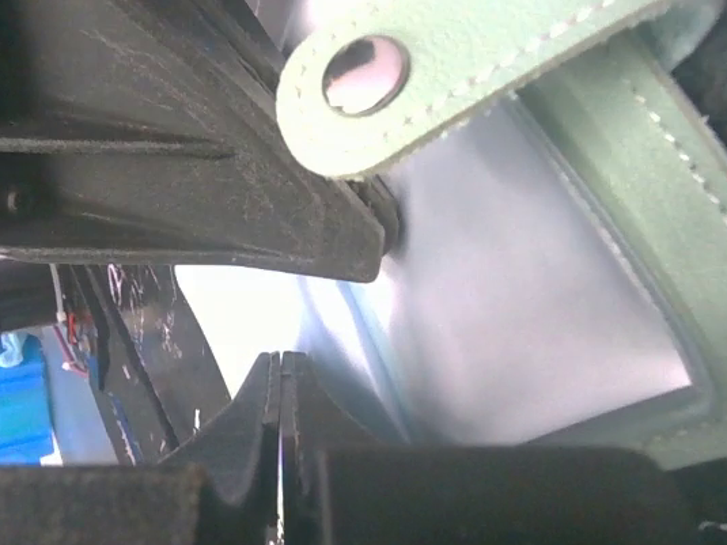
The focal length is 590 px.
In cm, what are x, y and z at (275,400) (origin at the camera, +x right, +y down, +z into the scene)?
(-1.6, 2.3, 10.5)

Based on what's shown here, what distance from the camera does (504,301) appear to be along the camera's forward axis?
0.099 metres

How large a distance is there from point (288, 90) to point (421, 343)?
0.063 metres

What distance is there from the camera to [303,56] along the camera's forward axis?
2.69 inches

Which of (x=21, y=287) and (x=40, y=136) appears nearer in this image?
(x=40, y=136)

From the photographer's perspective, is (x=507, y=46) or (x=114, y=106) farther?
(x=114, y=106)

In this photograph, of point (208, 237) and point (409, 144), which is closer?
point (409, 144)

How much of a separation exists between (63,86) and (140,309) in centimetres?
22.1

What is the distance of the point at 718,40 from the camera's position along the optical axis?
0.072 m

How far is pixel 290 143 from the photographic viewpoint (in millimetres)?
68

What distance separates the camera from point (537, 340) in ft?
0.311

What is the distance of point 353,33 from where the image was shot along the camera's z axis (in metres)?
0.066

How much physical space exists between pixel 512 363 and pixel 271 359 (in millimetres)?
55

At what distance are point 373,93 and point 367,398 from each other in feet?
0.280

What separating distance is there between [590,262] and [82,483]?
0.237 ft

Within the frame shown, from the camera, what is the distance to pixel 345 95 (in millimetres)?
66

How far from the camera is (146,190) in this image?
0.360 feet

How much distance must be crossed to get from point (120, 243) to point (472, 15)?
80mm

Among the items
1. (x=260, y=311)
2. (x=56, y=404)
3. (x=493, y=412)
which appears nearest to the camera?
(x=493, y=412)

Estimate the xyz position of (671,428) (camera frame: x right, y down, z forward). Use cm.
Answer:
(3.8, 2.0, 7.8)

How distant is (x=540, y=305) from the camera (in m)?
0.093

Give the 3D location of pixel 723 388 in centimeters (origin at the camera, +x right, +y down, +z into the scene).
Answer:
(4.1, 1.3, 7.3)

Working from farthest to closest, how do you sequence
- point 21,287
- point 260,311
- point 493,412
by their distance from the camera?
point 21,287 → point 260,311 → point 493,412
